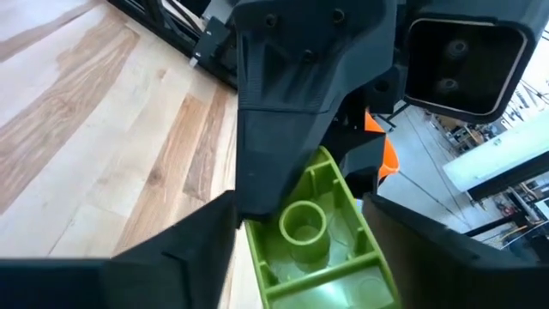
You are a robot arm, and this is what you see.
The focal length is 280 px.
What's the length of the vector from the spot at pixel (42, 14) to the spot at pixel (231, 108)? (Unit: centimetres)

29.0 cm

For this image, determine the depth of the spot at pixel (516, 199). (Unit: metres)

2.770 m

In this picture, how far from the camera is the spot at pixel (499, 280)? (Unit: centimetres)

4.9 cm

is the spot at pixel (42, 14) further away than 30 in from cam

no

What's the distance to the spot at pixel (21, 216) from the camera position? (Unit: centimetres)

22.7 cm

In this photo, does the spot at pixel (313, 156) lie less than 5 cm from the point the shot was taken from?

no

